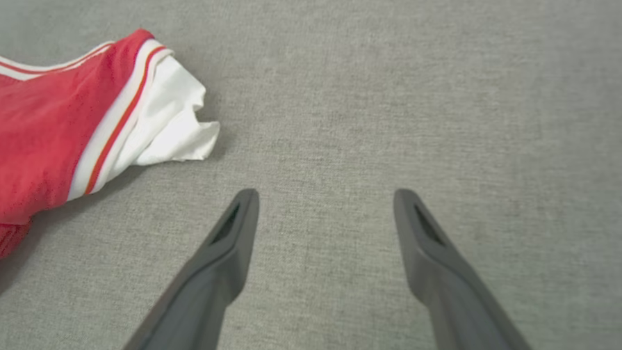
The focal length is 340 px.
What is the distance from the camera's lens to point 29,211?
0.607 ft

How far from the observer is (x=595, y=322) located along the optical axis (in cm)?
12.9

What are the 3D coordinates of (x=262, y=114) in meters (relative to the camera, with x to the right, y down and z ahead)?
(-0.029, -0.036, 0.205)

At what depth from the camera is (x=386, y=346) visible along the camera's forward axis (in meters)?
0.144

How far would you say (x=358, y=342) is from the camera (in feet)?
0.482

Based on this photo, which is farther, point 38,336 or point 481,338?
point 38,336

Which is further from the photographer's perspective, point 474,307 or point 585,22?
point 585,22

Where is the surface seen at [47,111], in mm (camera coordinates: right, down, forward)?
(-148, -36, 190)

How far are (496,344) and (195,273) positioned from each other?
0.206ft

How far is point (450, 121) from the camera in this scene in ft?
0.579

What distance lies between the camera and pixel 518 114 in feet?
0.559

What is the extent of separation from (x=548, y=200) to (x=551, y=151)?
26 mm

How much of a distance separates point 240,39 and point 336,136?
0.361 feet

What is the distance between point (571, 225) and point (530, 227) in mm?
17

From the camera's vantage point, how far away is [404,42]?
0.206 m

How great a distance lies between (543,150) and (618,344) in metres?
0.088

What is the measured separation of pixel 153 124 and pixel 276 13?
11.8cm

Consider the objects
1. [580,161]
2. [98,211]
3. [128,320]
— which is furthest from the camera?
[98,211]

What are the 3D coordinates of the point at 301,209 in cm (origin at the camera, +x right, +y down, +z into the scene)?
(-0.5, 1.8, 17.5)

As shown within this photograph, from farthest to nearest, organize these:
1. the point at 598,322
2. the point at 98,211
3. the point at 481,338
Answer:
the point at 98,211 → the point at 598,322 → the point at 481,338

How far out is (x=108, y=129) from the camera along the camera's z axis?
19.5cm

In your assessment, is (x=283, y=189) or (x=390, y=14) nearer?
(x=283, y=189)

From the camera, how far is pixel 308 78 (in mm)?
209
